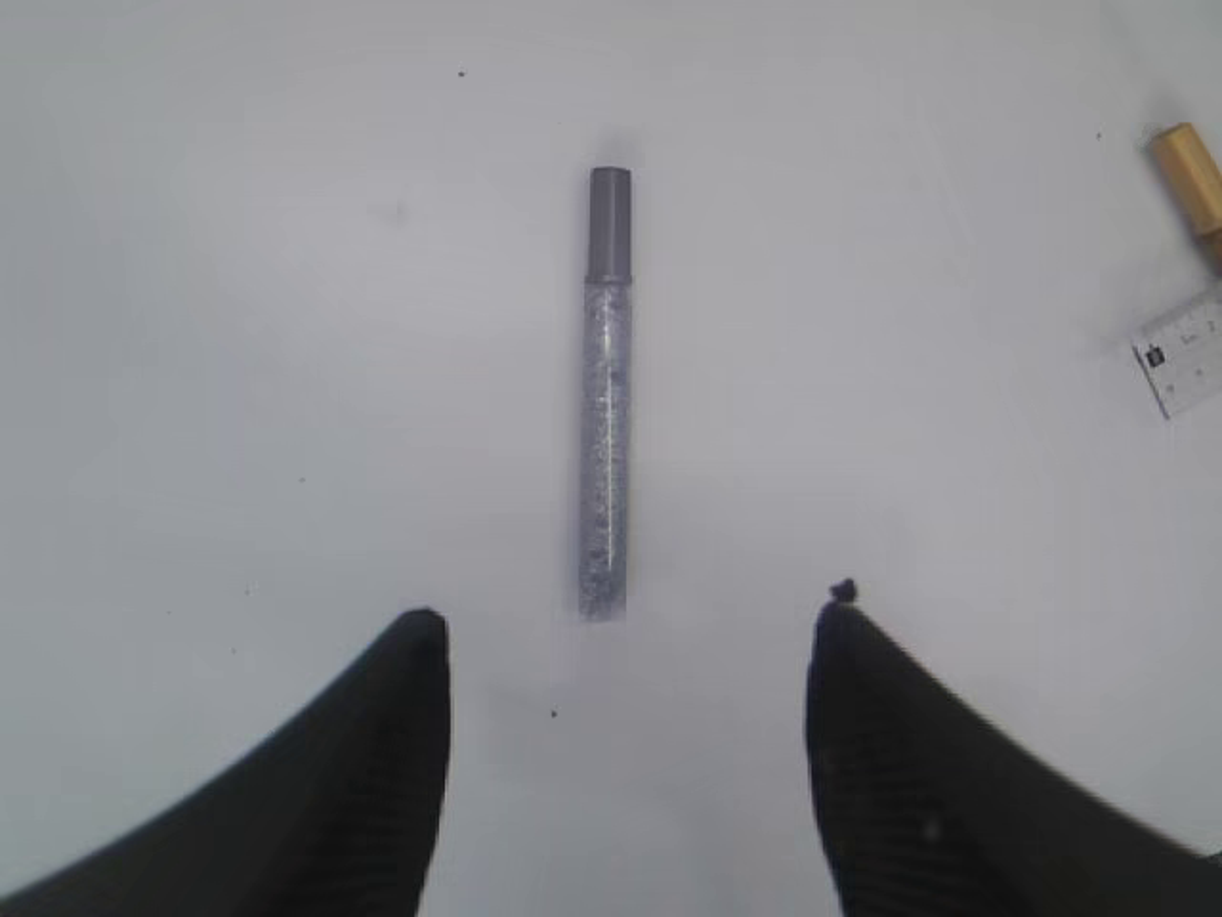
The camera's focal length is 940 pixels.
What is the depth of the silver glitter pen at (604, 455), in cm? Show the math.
Actual span: about 12.8 cm
Edge pixels: (602, 620), (609, 169)
Span in pixels = sqrt((609 - 602)^2 + (620 - 169)^2) = 451 px
Depth = focal length * actual span / span in pixels = 940 * 12.8 / 451 = 26.7 cm
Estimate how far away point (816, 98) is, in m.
0.277
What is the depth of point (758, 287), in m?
0.279
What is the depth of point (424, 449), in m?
0.271
